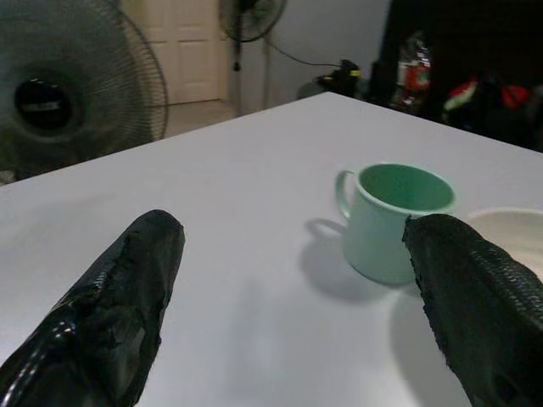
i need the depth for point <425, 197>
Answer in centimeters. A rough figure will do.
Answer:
30 cm
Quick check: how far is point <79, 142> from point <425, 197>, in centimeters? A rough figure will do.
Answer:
70 cm
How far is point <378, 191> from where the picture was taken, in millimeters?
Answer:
330 mm
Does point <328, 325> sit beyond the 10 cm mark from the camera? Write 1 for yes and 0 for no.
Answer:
1
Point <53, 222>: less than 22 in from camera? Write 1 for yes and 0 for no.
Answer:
1
